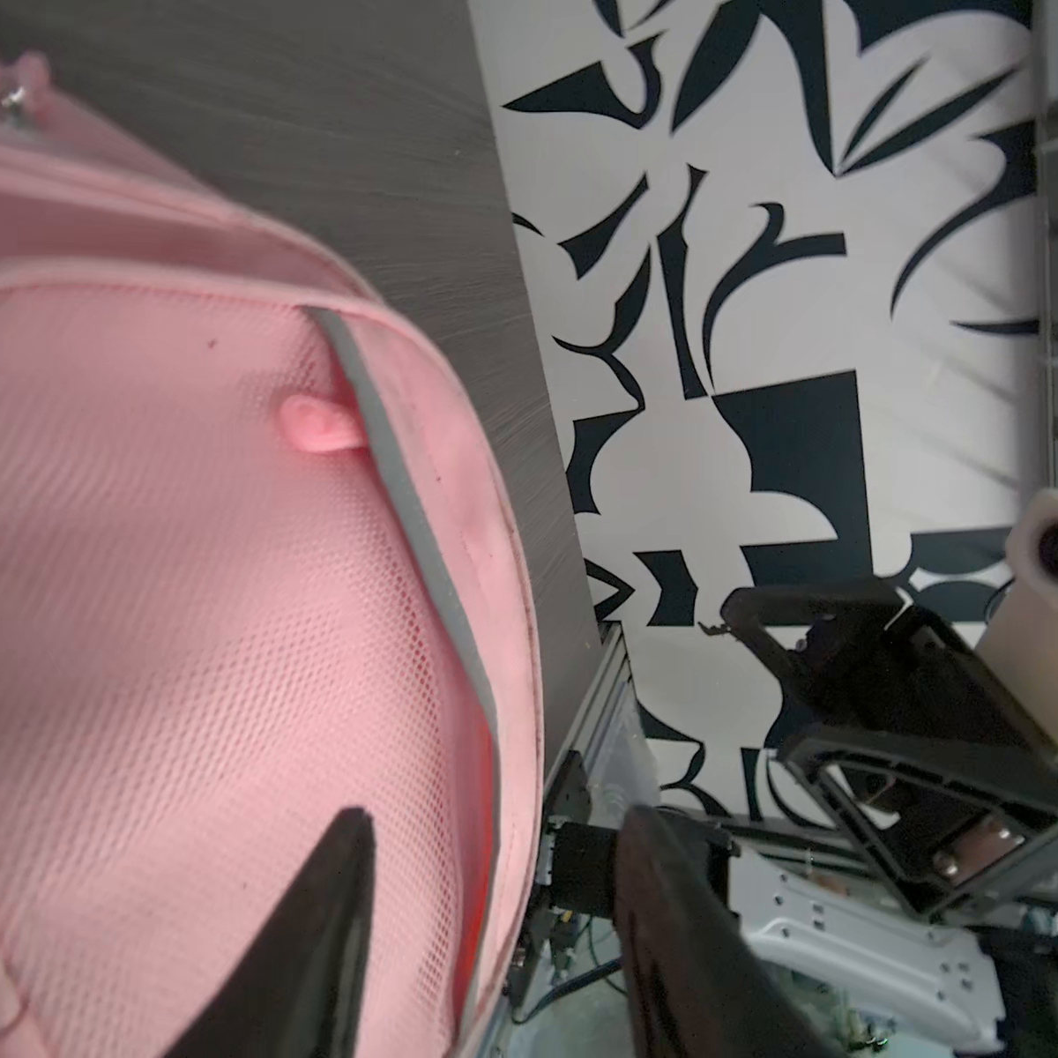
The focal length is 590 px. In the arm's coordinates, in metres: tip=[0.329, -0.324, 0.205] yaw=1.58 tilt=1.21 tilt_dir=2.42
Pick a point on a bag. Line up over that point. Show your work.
Bag: pixel (119, 504)
Where the gripper would land: (193, 813)
Gap right in the picture ≈ -0.027 m
Gap up in the picture ≈ 0.057 m
Picture right, in the arm's axes = (cos(yaw), sin(yaw)) = (cos(1.58), sin(1.58)) = (-0.009, 1.000)
Picture up, in the arm's axes = (-sin(yaw), cos(yaw)) = (-1.000, -0.009)
Move = gap right × picture right + gap up × picture up = -0.027 × (-0.009, 1.000) + 0.057 × (-1.000, -0.009) = (-0.057, -0.028) m
Goal = tip + move = (0.329, -0.324) + (-0.057, -0.028) = (0.272, -0.352) m
Length of the move = √((-0.057)² + (-0.028)²) = 0.064 m
Lined up before the move (within 0.02 m)? 0.064 ≥ 0.02, so no
